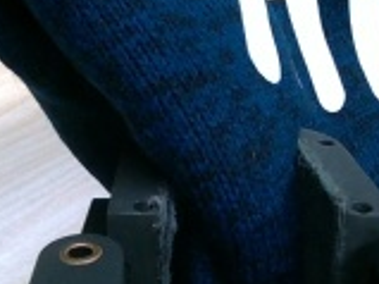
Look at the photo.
Looking at this photo, what's the depth of the folded sweater at pixel [344, 89] in cm? Roughly is fine.
13 cm.

What's the z-distance of pixel [194, 154] from the camera in cm? Roughly is fine.
8 cm.

Camera-to-pixel [244, 244] range in cm? Roughly is fine.
9 cm.

What is the true 3D distance from the folded sweater at pixel [344, 89] to pixel [194, 154] in cm? Roughly is fine.
6 cm.

What's the depth to pixel [351, 168] in cm? Roughly is fine.
9 cm.

Give an estimate of the distance between pixel [175, 80] and pixel [20, 15]. (Unit: cm) Roughly is fine.
3 cm.

Please tell me the depth of pixel [20, 15] as seen from the camera. (Unit: cm) Roughly is fine.
9 cm.

From the viewpoint of this shot, is pixel [175, 80] under 4 cm away?
No.

